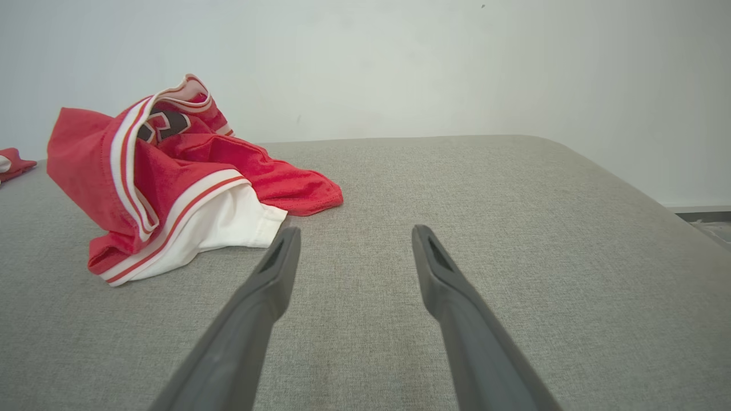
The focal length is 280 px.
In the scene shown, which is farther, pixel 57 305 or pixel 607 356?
pixel 57 305

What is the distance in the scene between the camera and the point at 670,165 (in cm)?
69.7

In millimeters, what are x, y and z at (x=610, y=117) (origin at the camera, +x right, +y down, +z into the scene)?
(580, -261, 633)

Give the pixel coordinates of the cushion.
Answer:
[542,239]

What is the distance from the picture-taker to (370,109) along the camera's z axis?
0.62m

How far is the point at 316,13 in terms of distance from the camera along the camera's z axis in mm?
529

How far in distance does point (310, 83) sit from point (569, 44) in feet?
1.79

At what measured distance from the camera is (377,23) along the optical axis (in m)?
0.54

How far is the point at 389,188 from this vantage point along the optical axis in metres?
0.31

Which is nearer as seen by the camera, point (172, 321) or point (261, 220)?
point (172, 321)

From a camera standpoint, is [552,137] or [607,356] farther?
[552,137]

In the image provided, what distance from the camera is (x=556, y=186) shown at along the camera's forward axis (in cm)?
31.9

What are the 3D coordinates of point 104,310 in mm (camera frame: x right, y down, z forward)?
(-198, 63, 203)

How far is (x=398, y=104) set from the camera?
62.0cm

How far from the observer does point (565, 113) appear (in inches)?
24.80

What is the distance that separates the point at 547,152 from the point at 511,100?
253mm

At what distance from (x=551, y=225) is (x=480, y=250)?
8.5 centimetres

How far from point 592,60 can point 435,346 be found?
0.73 metres
